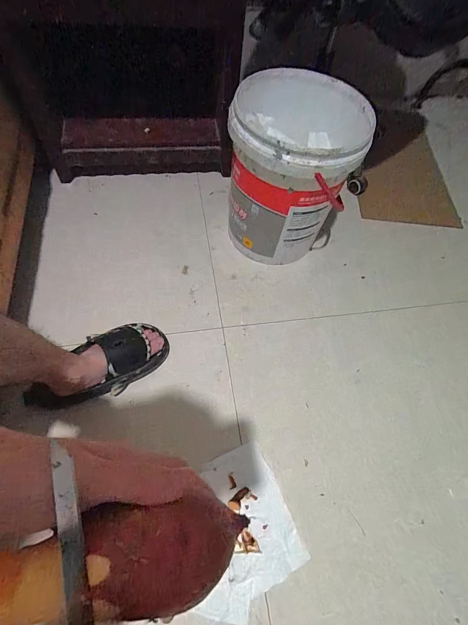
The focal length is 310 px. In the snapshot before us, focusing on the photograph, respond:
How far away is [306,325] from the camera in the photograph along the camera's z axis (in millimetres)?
837

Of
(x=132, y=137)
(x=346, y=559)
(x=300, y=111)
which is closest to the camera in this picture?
(x=346, y=559)

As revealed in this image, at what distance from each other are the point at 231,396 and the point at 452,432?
1.748 ft

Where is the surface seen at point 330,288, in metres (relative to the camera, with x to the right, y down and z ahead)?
(0.276, -0.070, 0.895)

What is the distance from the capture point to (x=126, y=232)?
98.2 centimetres

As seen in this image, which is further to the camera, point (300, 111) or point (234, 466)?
point (300, 111)

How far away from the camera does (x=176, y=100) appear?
913 mm

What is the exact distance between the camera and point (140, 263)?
37.03 inches

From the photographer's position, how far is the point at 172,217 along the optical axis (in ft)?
3.20

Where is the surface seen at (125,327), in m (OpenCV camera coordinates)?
(-0.254, 0.036, 0.729)

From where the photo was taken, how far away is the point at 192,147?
99.1 cm

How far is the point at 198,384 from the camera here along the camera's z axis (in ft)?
2.42

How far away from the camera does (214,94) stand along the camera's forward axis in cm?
96.5

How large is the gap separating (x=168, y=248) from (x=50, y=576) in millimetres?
866

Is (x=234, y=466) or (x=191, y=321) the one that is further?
(x=191, y=321)

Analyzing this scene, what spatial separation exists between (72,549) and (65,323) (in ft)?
2.48

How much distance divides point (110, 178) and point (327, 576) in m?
1.20

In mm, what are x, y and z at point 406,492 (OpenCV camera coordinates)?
(375, 392, 678)

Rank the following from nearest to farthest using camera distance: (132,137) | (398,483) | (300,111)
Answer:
1. (398,483)
2. (300,111)
3. (132,137)

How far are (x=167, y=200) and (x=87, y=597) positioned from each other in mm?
1000

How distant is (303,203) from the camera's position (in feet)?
2.30

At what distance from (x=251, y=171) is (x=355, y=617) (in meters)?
0.89
